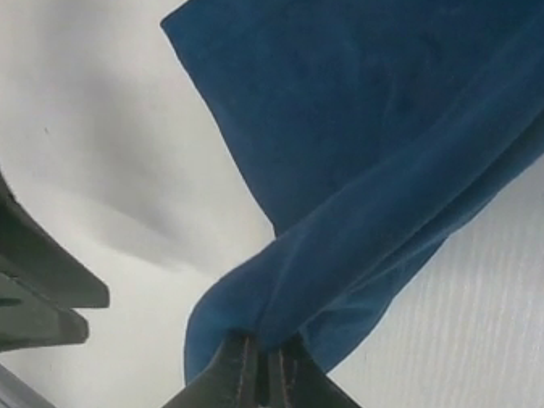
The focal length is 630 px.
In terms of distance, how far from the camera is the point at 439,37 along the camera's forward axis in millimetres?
245

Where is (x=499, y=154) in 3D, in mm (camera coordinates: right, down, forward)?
(75, -16, 209)

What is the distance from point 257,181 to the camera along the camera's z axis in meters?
0.329

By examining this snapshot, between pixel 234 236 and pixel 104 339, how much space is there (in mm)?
192

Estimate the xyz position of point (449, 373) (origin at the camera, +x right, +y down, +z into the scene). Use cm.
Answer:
(8.1, 7.8, 28.3)

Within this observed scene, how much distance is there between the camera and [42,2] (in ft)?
1.458

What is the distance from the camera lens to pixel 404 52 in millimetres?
258

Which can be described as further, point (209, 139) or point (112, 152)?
point (112, 152)

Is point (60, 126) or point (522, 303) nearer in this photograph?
point (522, 303)

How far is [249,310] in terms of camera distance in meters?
0.137

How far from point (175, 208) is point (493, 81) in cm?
22.6

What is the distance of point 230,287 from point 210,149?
22.4cm

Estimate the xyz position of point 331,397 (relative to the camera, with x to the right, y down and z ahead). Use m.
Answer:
(0.009, 0.029, 0.093)

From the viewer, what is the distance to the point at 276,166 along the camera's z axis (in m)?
0.318

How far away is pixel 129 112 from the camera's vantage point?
0.403 meters

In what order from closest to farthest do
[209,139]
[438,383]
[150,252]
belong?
[438,383] < [209,139] < [150,252]

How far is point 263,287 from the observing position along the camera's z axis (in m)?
0.139

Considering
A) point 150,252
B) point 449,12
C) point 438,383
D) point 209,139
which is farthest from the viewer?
point 150,252

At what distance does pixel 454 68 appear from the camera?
0.794 ft

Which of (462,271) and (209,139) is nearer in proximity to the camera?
(462,271)

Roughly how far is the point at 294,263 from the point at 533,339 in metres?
0.157

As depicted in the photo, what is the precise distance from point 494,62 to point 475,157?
0.038 metres

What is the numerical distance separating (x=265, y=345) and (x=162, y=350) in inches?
13.17
